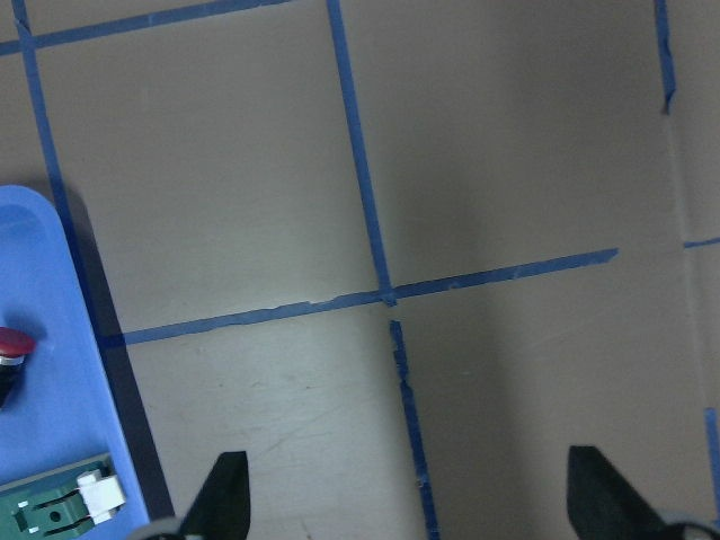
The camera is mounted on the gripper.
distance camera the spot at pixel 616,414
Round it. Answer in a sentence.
The camera depth at the spot at pixel 616,414 is 43 centimetres.

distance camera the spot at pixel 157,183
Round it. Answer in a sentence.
The camera depth at the spot at pixel 157,183 is 41 centimetres.

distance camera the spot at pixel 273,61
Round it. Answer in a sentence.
The camera depth at the spot at pixel 273,61 is 40 centimetres.

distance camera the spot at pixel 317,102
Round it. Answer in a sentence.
The camera depth at the spot at pixel 317,102 is 40 centimetres.

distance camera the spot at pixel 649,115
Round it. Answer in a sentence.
The camera depth at the spot at pixel 649,115 is 40 centimetres.

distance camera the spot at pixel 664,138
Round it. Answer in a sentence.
The camera depth at the spot at pixel 664,138 is 40 centimetres.

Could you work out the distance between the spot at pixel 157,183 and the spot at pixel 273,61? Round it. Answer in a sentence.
Between the spot at pixel 157,183 and the spot at pixel 273,61, the distance is 13 centimetres.

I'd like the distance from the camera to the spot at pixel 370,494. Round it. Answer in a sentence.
The z-distance from the camera to the spot at pixel 370,494 is 44 centimetres.

